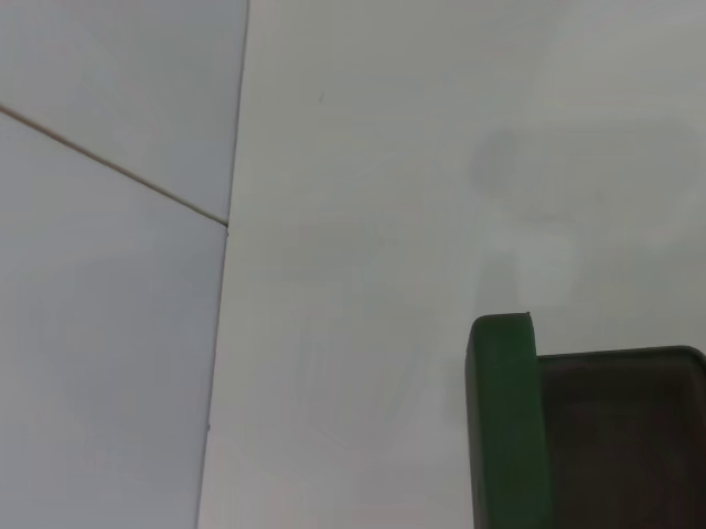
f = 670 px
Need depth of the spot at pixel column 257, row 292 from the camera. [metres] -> 0.450 m.
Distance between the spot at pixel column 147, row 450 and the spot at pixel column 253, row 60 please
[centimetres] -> 30.6 cm.
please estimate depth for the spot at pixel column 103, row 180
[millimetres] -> 395 mm.
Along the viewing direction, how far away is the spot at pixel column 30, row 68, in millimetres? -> 368 mm.
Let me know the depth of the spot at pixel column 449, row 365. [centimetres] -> 35.8 cm.
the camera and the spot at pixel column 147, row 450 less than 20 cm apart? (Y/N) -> N.
